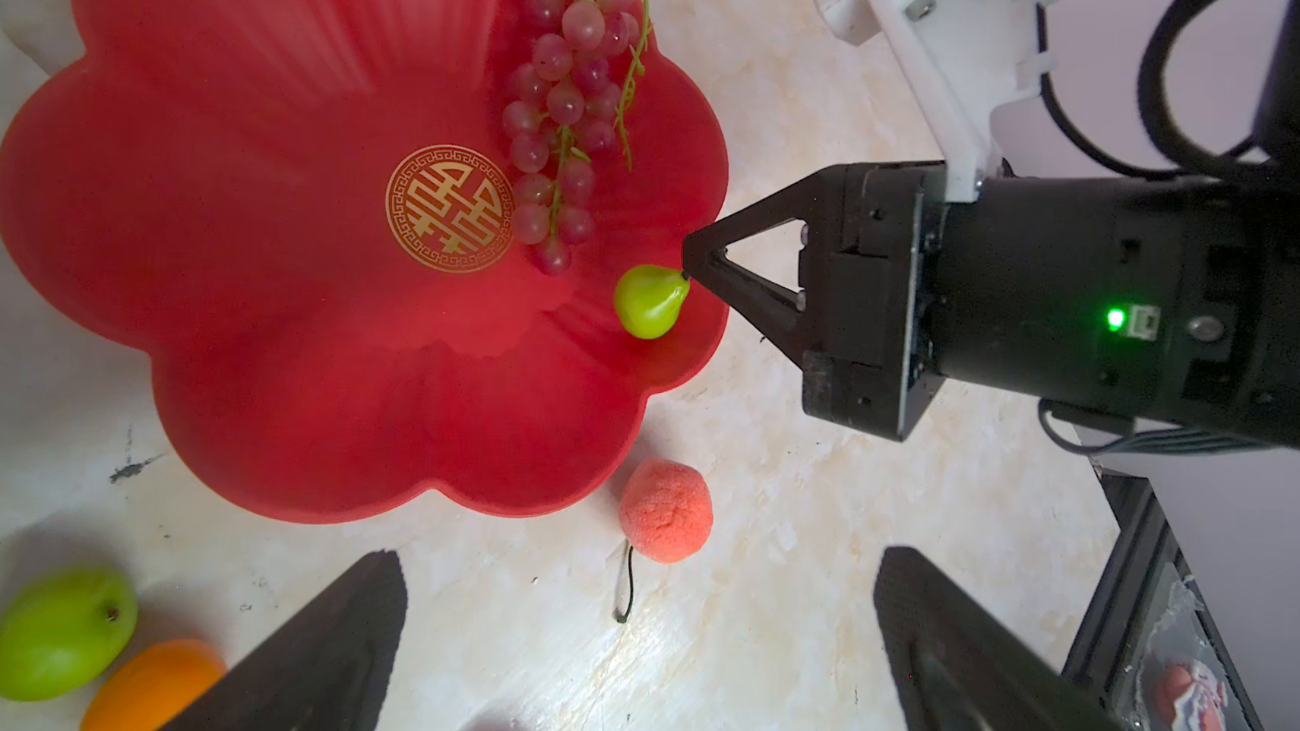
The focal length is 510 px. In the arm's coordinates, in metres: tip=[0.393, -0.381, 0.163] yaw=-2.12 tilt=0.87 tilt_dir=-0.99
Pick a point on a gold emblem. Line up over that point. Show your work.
Gold emblem: pixel (448, 197)
Where the gripper would land: (505, 526)
Gap right in the picture ≈ -0.025 m
Gap up in the picture ≈ 0.131 m
Picture right, in the arm's axes = (cos(yaw), sin(yaw)) = (cos(-2.12), sin(-2.12)) = (-0.522, -0.853)
Picture up, in the arm's axes = (-sin(yaw), cos(yaw)) = (0.853, -0.522)
Move = gap right · picture right + gap up · picture up = -0.025 · (-0.522, -0.853) + 0.131 · (0.853, -0.522) = (0.125, -0.047) m
New position = tip + move = (0.393, -0.381) + (0.125, -0.047) = (0.518, -0.428) m
Distance to move = √(0.125² + (-0.047)²) = 0.134 m
Lined up to begin with (within 0.02 m)? 0.134 ≥ 0.02, so no
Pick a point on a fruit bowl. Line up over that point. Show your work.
Fruit bowl: pixel (226, 166)
Where the gripper would land: (505, 526)
Gap right in the picture ≈ -0.104 m
Gap up in the picture ≈ 0.119 m
Picture right, in the arm's axes = (cos(yaw), sin(yaw)) = (cos(-2.12), sin(-2.12)) = (-0.522, -0.853)
Picture up, in the arm's axes = (-sin(yaw), cos(yaw)) = (0.853, -0.522)
Move = gap right · picture right + gap up · picture up = -0.104 · (-0.522, -0.853) + 0.119 · (0.853, -0.522) = (0.156, 0.027) m
New position = tip + move = (0.393, -0.381) + (0.156, 0.027) = (0.549, -0.354) m
Distance to move = √(0.156² + 0.027²) = 0.158 m
Lined up to begin with (within 0.02 m)? 0.158 ≥ 0.02, so no
